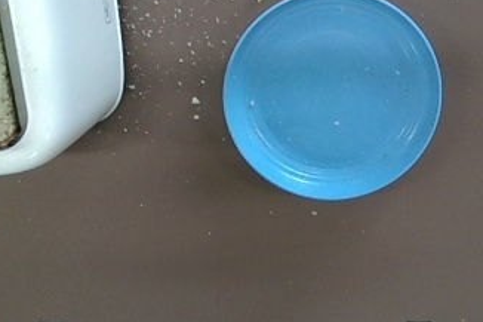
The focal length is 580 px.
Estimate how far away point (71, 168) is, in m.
0.576
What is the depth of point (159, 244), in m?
0.599
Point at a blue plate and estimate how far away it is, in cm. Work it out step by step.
Location: (334, 74)
Endpoints: (224, 94), (440, 94)
Span in pixels = 440 - 224 = 216 px
Real span ≈ 19.7 cm
Distance from the camera = focal length * real span / span in pixels = 580 * 19.7 / 216 = 52.9 cm
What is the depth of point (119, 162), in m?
0.573
